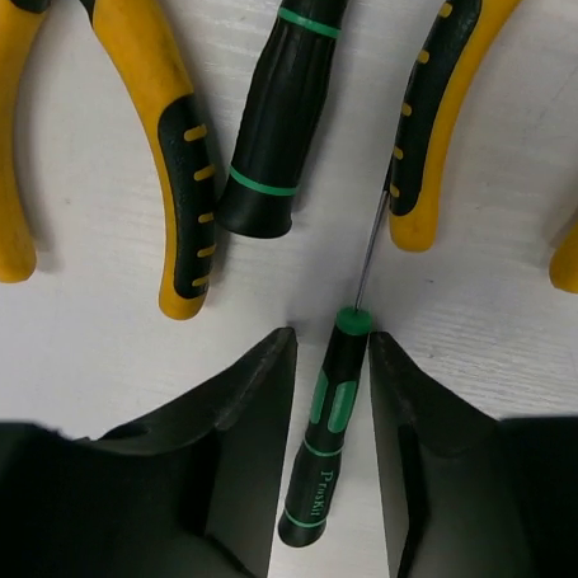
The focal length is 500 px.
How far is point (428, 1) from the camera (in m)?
0.10
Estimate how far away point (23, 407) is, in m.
0.18
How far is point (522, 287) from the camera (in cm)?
13.5
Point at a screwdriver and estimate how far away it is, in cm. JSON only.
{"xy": [315, 471], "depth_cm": 16.2}
